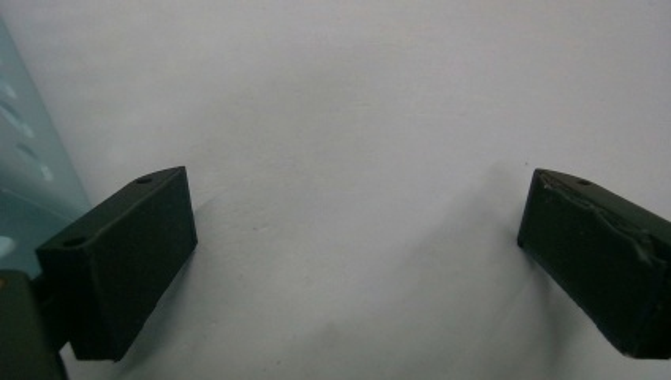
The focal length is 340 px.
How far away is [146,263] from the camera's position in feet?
0.225

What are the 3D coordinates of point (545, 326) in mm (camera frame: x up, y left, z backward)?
(-35, -54, -88)

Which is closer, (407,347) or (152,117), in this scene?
(407,347)

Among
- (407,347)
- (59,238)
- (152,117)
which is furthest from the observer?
(152,117)

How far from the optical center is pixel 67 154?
0.351 ft

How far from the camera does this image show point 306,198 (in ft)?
0.335

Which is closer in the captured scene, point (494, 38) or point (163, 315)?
point (163, 315)

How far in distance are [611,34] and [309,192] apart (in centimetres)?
13.4

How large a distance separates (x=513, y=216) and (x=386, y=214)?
37 mm

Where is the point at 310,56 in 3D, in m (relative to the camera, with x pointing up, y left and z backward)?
(0.049, 0.009, -0.125)

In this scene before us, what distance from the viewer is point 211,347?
8.5 cm

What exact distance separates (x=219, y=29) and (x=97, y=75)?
0.151 feet

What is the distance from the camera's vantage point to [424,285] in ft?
0.302

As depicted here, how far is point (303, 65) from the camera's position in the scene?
0.123 metres

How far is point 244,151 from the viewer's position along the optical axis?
108 mm

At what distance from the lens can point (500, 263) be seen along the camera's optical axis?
3.72 inches

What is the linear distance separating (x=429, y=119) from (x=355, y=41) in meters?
0.042

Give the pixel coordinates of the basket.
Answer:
(30, 173)
